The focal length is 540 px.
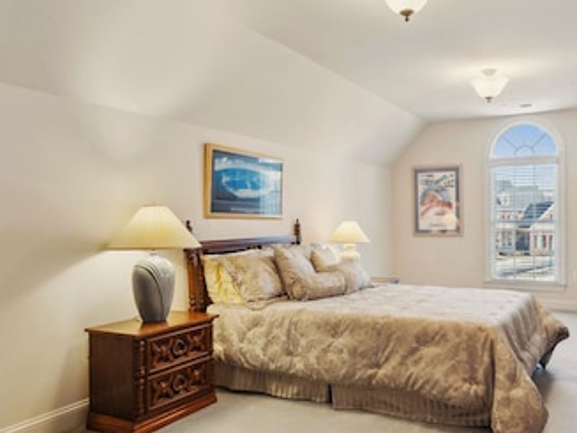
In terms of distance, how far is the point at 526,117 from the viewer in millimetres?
6751

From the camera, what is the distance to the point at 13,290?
3.10 m

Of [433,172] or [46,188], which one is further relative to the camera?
[433,172]

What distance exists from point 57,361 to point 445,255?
17.6 feet

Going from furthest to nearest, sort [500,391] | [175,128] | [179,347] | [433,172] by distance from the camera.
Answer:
[433,172] > [175,128] > [179,347] > [500,391]

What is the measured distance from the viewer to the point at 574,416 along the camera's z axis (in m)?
3.22

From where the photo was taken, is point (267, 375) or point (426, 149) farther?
point (426, 149)

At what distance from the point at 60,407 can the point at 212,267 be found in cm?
137

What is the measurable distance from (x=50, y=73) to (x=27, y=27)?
33 centimetres

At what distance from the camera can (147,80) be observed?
3686 millimetres

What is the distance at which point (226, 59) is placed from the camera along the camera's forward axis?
398 centimetres

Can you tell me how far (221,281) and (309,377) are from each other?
3.41 ft

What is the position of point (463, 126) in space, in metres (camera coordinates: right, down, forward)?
(2.39, -1.23, 7.16)

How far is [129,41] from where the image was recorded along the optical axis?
3336mm

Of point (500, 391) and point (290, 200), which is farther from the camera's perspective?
point (290, 200)

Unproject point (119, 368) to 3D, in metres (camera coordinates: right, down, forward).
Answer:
(-0.96, 0.87, 3.26)

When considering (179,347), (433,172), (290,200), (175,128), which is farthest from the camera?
(433,172)

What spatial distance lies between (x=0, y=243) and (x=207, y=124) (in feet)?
6.15

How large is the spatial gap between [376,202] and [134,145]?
4094mm

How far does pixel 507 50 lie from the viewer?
13.8 feet

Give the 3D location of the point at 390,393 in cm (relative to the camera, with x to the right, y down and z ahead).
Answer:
(66, 112, 341)

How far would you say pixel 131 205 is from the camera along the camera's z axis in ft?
12.5

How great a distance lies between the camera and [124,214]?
148 inches
